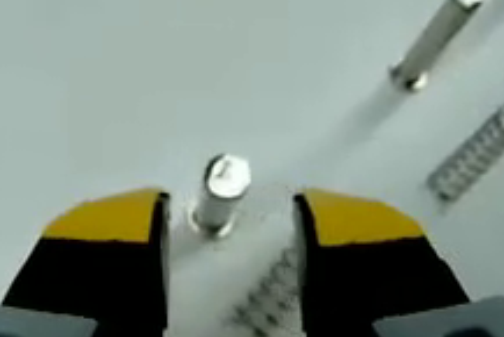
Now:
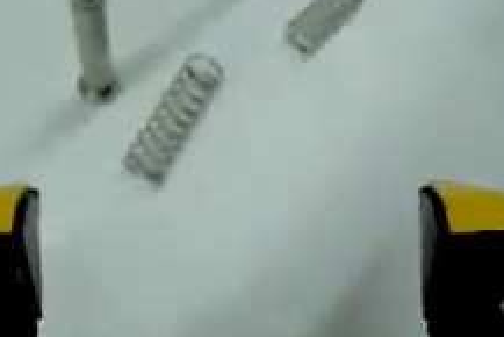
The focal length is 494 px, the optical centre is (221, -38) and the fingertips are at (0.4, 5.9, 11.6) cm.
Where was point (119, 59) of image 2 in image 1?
[237, 188]
